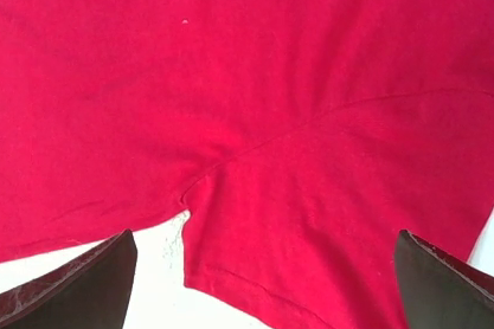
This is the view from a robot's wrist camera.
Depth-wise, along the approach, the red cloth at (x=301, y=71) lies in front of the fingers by 14 centimeters.
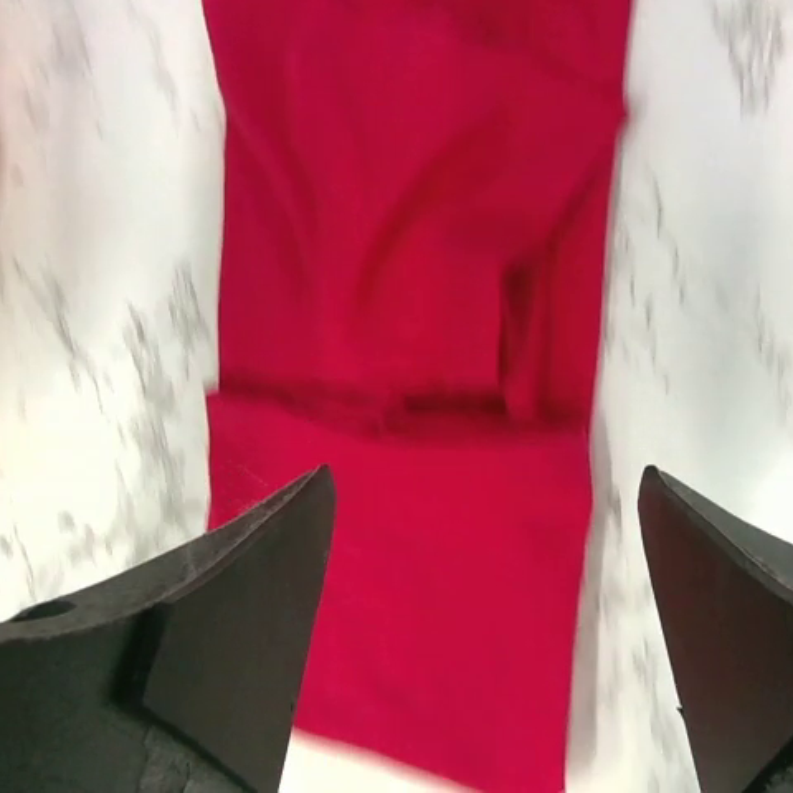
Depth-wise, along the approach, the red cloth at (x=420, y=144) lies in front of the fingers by 21 centimeters.
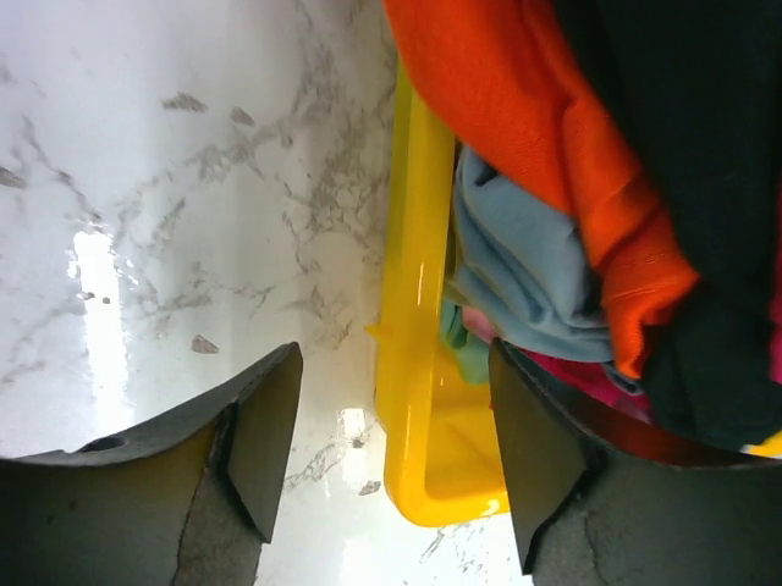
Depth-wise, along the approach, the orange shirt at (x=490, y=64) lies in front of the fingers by 3 centimeters.
